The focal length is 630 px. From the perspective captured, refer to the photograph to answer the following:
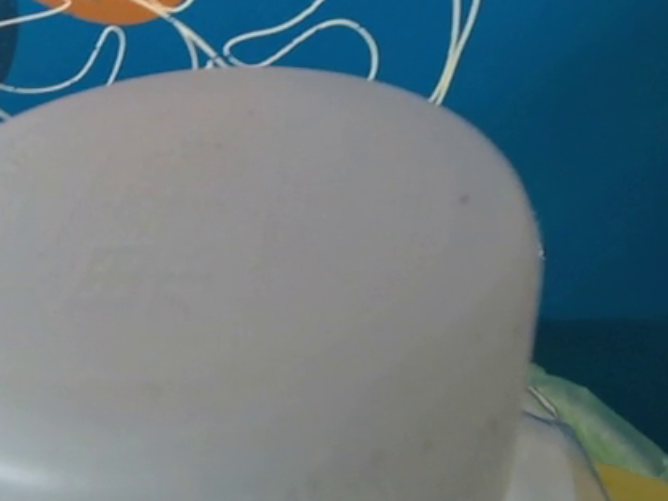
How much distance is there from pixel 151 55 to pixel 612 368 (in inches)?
9.16

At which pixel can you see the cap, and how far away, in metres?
[204, 342], 0.057 metres

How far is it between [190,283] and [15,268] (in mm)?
19

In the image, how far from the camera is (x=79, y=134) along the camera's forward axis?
7.7 centimetres

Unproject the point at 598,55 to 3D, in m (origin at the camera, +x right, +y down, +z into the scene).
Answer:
(0.073, -0.054, 0.182)

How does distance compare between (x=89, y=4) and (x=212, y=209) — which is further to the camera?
(x=89, y=4)

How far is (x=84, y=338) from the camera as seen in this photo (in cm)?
5.6

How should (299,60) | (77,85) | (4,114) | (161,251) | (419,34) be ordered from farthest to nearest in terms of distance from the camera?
1. (4,114)
2. (77,85)
3. (299,60)
4. (419,34)
5. (161,251)

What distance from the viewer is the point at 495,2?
0.179 meters

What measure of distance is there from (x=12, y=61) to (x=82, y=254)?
0.789ft

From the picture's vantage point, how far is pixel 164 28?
22.0cm

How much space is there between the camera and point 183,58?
229 millimetres

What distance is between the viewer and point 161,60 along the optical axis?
232mm

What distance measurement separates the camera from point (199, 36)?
219 millimetres

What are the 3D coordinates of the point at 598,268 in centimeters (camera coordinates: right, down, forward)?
(9.7, 0.7, 24.5)

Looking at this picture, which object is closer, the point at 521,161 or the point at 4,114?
the point at 521,161

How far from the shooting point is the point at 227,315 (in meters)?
0.059

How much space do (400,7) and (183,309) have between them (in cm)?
15.5
